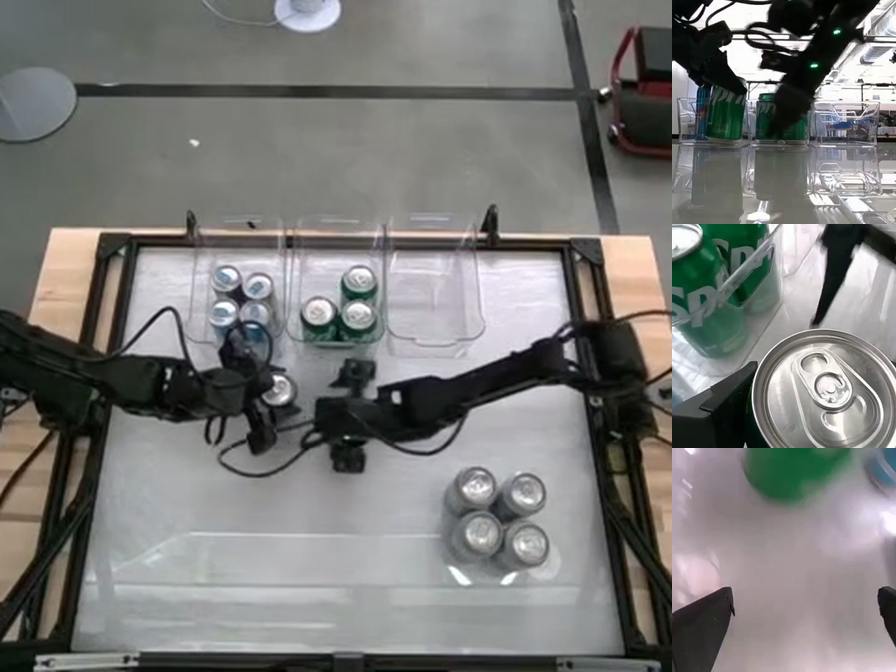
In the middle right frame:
How far is the upright green can at pixel (830, 389) from where the fingertips are? (in m)
0.032

